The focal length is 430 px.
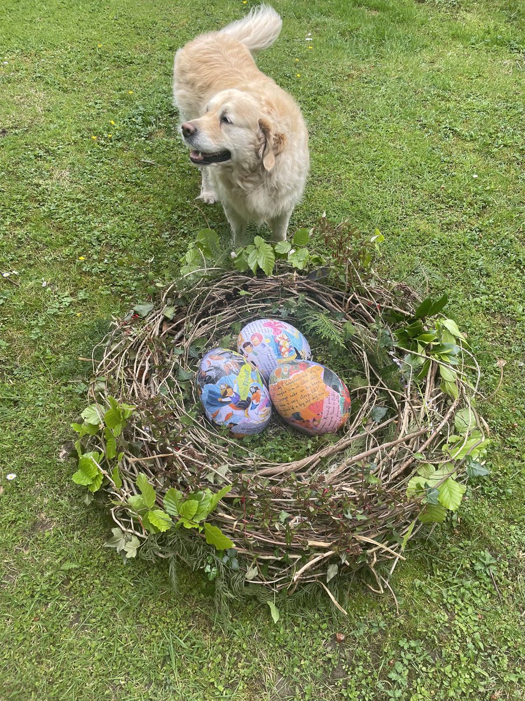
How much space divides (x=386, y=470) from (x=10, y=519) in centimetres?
191

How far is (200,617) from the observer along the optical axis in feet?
6.40

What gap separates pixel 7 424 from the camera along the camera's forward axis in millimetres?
2479

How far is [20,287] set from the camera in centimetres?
311

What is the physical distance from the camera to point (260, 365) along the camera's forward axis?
242 centimetres

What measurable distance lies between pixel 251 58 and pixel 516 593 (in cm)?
407

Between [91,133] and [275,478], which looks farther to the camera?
[91,133]

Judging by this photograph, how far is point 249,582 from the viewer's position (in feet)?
6.21

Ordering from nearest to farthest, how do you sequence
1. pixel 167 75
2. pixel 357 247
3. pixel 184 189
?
pixel 357 247 → pixel 184 189 → pixel 167 75

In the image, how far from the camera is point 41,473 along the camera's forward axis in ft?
7.61

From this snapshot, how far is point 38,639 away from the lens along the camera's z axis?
1.88 meters

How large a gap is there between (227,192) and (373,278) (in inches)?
46.5

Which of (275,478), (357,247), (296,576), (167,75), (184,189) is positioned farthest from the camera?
(167,75)

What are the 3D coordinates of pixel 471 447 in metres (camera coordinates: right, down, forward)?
(0.99, 0.46, 2.02)

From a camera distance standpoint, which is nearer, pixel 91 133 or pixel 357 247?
pixel 357 247

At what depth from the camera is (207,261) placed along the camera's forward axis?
107 inches

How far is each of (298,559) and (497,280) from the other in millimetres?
2614

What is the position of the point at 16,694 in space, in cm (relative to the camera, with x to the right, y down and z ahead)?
(-101, 141, 176)

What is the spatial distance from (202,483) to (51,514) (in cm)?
85

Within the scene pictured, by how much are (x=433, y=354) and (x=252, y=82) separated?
2176 mm

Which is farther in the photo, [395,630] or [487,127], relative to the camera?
[487,127]

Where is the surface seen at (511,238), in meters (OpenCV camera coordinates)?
(2.06, -0.92, 3.54)

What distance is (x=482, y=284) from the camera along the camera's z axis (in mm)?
3258
